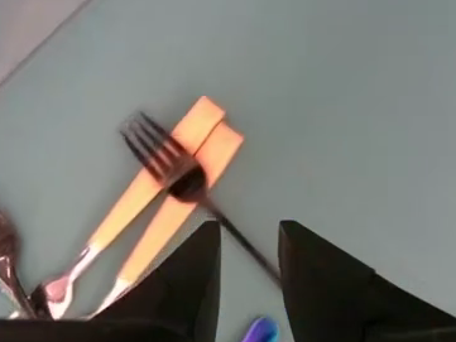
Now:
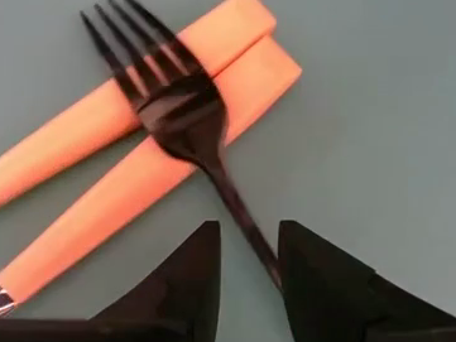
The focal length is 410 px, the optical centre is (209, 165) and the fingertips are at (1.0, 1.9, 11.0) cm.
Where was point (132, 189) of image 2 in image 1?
[168, 223]
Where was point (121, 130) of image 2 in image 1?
[155, 194]
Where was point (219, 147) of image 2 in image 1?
[206, 191]
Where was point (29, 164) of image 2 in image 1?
[118, 221]
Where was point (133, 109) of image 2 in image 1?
[158, 182]
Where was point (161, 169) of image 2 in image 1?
[179, 209]
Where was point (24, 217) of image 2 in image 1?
[122, 245]
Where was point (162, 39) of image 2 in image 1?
[163, 138]
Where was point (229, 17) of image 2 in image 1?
[198, 115]
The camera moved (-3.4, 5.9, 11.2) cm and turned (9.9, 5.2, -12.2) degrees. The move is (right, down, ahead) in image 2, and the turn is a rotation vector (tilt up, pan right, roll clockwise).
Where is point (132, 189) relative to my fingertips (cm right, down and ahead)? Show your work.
In image 1: (168, 223)
Lens distortion: small
Without the rotation = (168, 223) rotated by (-9.9, -5.2, 12.2) degrees = (108, 284)
Parallax in y = 284 - 189 = 95 px
Pixels from centre = 284 - 165 = 119 px
Depth = (focal length · move down - pixels from centre · move ahead) / parallax = (410 · 5.9 - 119 · 11.2) / 95 = (2419 - 1332.8) / 95 = 1086.2 / 95 = 11.4 cm
Right of the camera = (x - centre x) · depth / focal length = (132 - 209) · 11.4 / 410 = -2.1 cm
Down from the camera = (y - centre y) · depth / focal length = (189 - 165) · 11.4 / 410 = 0.7 cm
Offset = (right, down, depth) - fingertips = (-2.1, 0.7, 11.4) - (1.0, 1.9, 11.0) = (-3.1, -1.2, 0.4) cm
Would closing now pinch that exact spot? maybe
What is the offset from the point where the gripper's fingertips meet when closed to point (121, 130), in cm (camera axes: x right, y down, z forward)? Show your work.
In image 1: (155, 194)
Lens distortion: small
Without the rotation = (155, 194) rotated by (-9.9, -5.2, 12.2) degrees = (102, 251)
Parallax in y = 251 - 130 = 121 px
Pixels from centre = 251 - 165 = 86 px
Depth = (focal length · move down - pixels from centre · move ahead) / parallax = (410 · 5.9 - 86 · 11.2) / 121 = (2419 - 963.2) / 121 = 1455.8 / 121 = 12.0 cm
Right of the camera = (x - centre x) · depth / focal length = (121 - 209) · 12.0 / 410 = -2.6 cm
Down from the camera = (y - centre y) · depth / focal length = (130 - 165) · 12.0 / 410 = -1.0 cm
Offset = (right, down, depth) - fingertips = (-2.6, -1.0, 12.0) - (1.0, 1.9, 11.0) = (-3.6, -2.9, 1.0) cm
Would closing now pinch that exact spot? no
